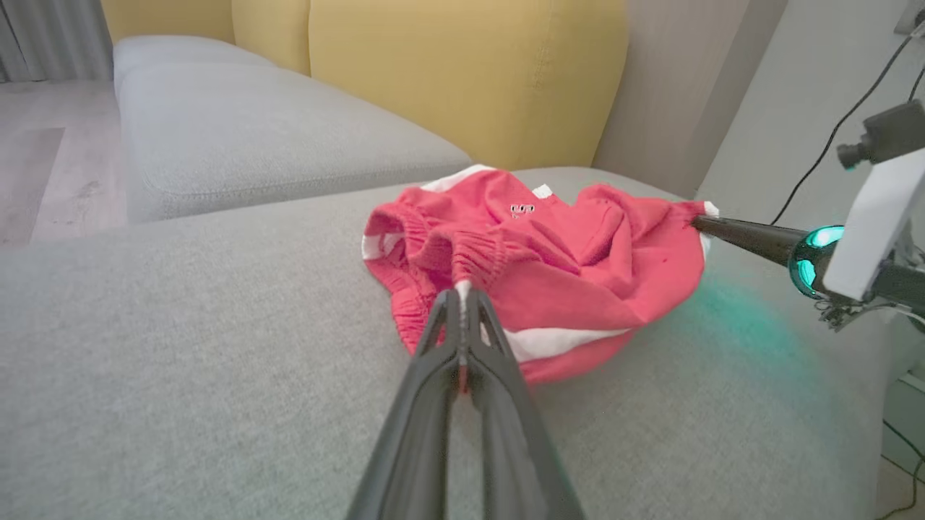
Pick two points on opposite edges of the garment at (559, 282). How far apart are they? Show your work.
Real size ≈ 20.2 cm
Endpoints: (362, 248), (679, 303)
Size in pixels = √((679 − 362)² + (303 − 248)²) = 322 px
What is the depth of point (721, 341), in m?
0.259
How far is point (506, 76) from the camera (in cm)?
67.1
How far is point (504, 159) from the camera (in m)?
0.734
